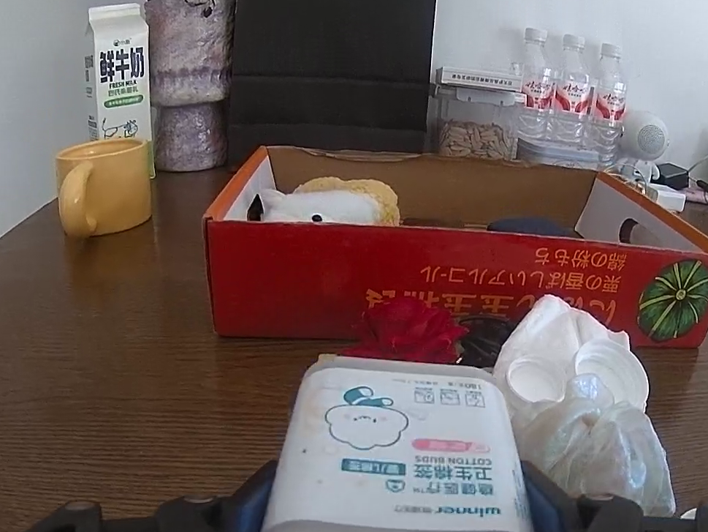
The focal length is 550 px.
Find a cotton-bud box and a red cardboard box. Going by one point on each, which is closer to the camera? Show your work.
Cotton-bud box: pixel (396, 473), depth ≈ 11.7 cm
Red cardboard box: pixel (463, 296), depth ≈ 30.5 cm
Compare the depths: 11.7 < 30.5
Closer to the camera: cotton-bud box
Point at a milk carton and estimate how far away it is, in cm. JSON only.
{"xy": [119, 70], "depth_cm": 53.7}
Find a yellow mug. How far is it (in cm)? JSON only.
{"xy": [104, 186], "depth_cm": 42.5}
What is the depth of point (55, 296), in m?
0.339
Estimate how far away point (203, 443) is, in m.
0.230
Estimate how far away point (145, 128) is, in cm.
59.6
